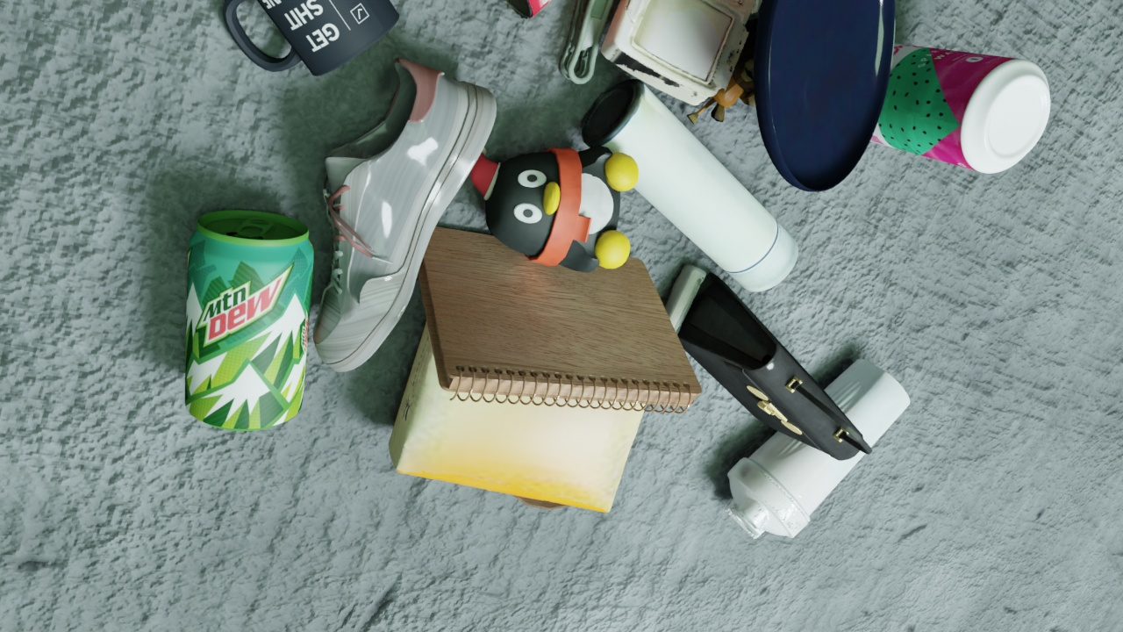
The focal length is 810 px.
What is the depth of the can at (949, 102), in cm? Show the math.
Opposite edges: (888, 85), (1046, 125)
Physical size across the view ≈ 14.0 cm
Size in the image = √((1046 − 888)² + (125 − 85)²) = 163 px
Depth = focal length × physical size / size in the image = 810 × 14.0 / 163 = 69.6 cm
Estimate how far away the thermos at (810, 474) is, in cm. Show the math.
Opposite edges: (740, 526), (890, 375)
Physical size across the view ≈ 22.9 cm
Size in the image = √((890 − 740)² + (526 − 375)²) = 213 px
Depth = focal length × physical size / size in the image = 810 × 22.9 / 213 = 87.1 cm
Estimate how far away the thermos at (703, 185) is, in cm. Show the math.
Opposite edges: (596, 98), (780, 282)
Physical size across the view ≈ 22.4 cm
Size in the image = √((780 − 596)² + (282 − 98)²) = 260 px
Depth = focal length × physical size / size in the image = 810 × 22.4 / 260 = 69.8 cm
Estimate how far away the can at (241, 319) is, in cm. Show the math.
Opposite edges: (253, 210), (239, 430)
Physical size across the view ≈ 15.9 cm
Size in the image = √((253 − 239)² + (430 − 210)²) = 220 px
Depth = focal length × physical size / size in the image = 810 × 15.9 / 220 = 58.5 cm
